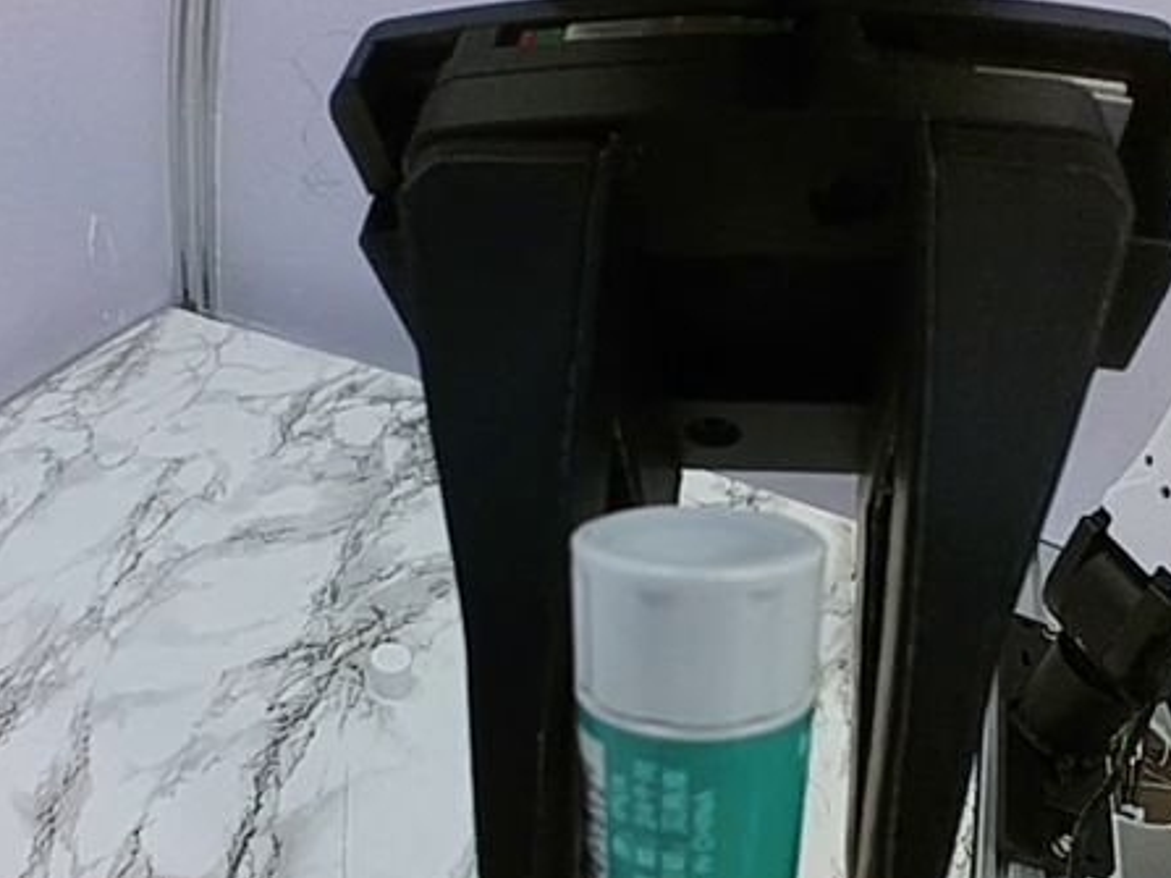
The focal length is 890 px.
estimated width of the small round white cap at (695,598) (cm): 2
